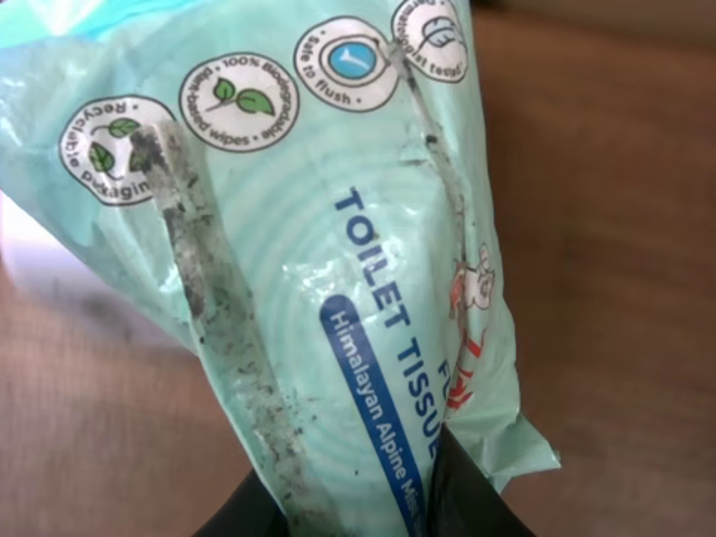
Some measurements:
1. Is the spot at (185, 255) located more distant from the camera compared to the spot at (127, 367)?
no
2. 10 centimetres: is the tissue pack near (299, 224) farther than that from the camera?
no
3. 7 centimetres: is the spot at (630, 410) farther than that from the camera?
yes
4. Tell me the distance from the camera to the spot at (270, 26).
around 7.2 centimetres
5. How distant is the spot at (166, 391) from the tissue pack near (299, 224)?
around 11.9 centimetres
